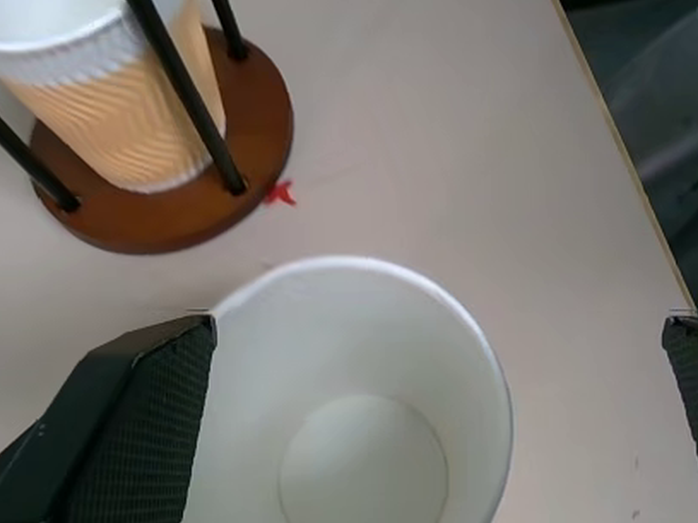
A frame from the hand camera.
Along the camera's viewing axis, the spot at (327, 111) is 266 mm out.
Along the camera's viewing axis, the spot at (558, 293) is 222 mm out.
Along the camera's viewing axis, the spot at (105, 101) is 205 mm out.
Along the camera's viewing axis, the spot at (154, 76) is 204 mm out.
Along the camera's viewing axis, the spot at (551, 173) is 240 mm out.
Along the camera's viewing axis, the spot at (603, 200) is 233 mm out.
